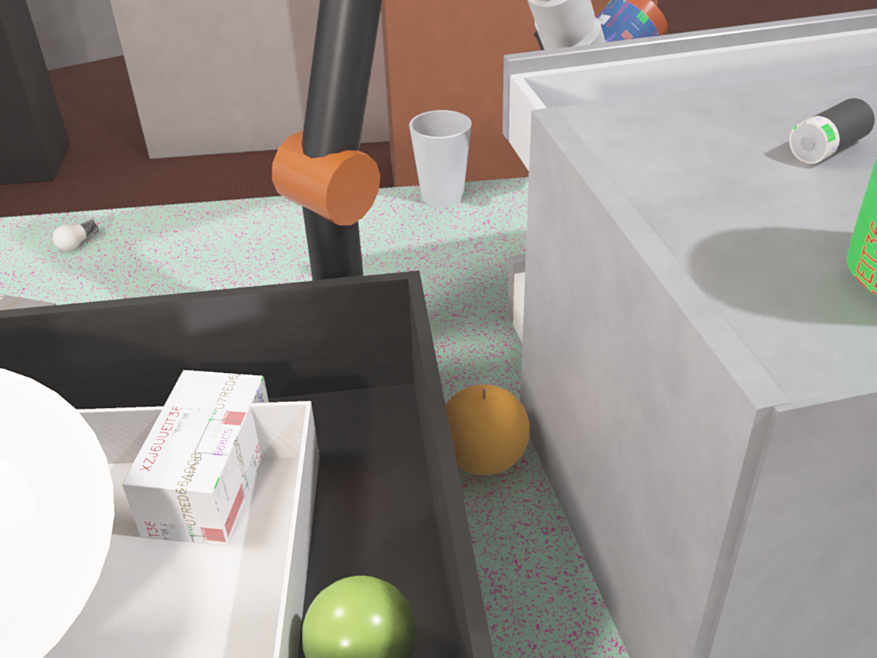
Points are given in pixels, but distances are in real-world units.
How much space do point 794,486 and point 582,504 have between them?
9.86 inches

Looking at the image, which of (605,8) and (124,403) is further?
(605,8)

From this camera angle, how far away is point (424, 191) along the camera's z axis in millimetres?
1077

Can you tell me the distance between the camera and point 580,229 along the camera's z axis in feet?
1.858

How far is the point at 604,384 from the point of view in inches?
22.55

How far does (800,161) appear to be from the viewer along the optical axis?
0.556m

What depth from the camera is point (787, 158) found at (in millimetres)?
560

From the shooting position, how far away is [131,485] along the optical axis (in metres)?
0.662

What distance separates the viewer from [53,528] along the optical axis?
0.606m

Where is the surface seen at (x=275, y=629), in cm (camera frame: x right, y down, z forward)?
(-11.3, 20.9, 63.4)

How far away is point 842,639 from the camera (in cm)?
53.1

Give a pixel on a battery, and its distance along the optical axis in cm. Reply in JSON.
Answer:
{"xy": [832, 130], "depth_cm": 53.9}

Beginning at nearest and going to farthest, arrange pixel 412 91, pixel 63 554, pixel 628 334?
pixel 628 334 → pixel 63 554 → pixel 412 91

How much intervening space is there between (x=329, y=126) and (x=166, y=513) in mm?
322

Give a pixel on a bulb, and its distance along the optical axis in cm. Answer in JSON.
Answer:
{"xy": [74, 235], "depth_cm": 101.4}

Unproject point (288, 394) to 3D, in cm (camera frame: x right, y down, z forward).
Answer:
(-13.6, 5.9, 82.4)

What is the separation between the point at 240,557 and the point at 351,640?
0.160m

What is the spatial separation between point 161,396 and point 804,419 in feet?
1.891

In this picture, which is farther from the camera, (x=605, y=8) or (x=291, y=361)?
(x=605, y=8)
